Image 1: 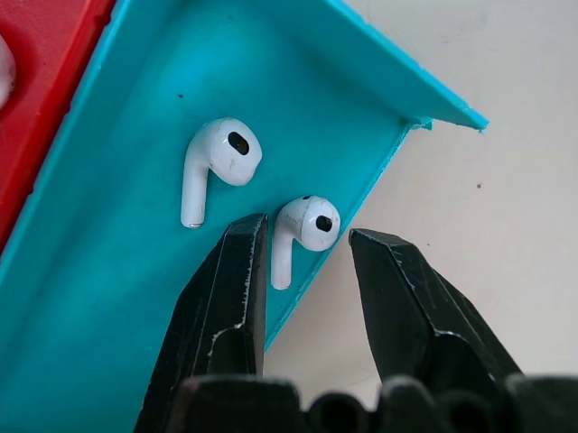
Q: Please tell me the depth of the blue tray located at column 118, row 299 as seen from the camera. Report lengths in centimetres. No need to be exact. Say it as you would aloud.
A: Eleven centimetres.
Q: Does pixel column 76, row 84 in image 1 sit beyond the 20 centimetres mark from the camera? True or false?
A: False.
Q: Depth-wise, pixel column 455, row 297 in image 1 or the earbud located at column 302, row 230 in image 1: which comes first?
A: Pixel column 455, row 297 in image 1.
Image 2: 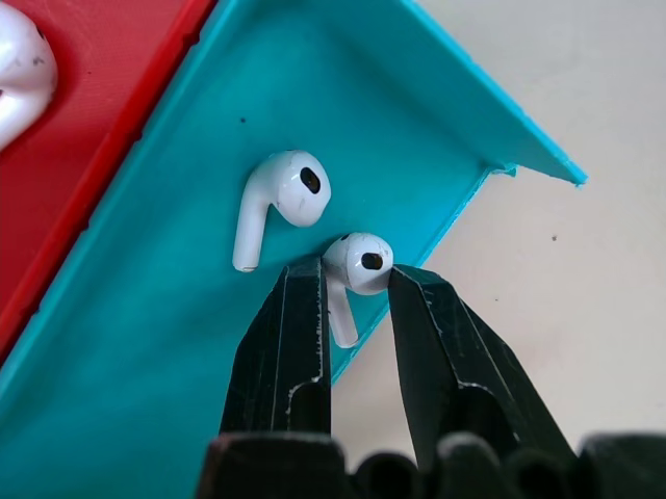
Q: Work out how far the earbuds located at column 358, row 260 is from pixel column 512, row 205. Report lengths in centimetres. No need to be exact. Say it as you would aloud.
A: Five centimetres.
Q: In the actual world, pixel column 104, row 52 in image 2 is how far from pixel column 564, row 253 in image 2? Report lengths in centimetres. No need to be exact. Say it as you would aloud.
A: Thirteen centimetres.
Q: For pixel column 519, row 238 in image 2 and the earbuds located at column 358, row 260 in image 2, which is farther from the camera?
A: Pixel column 519, row 238 in image 2.
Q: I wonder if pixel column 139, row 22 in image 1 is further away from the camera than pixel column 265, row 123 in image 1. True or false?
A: False.
